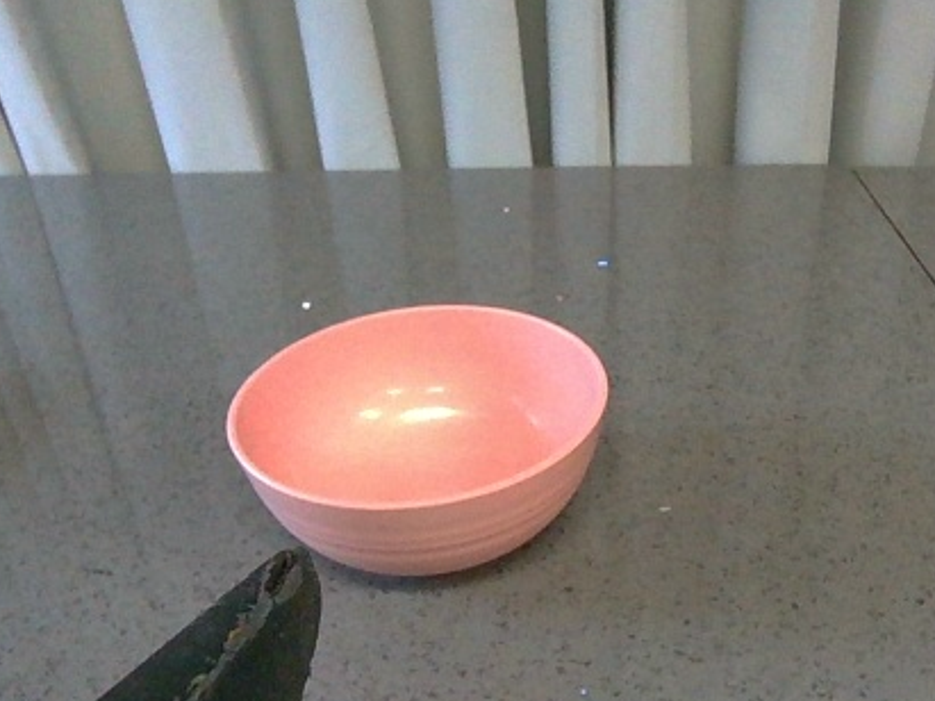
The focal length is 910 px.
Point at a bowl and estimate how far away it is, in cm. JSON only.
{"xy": [412, 438], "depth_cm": 39.9}
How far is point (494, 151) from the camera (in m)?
0.719
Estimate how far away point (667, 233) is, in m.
0.601
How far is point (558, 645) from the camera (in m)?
0.300
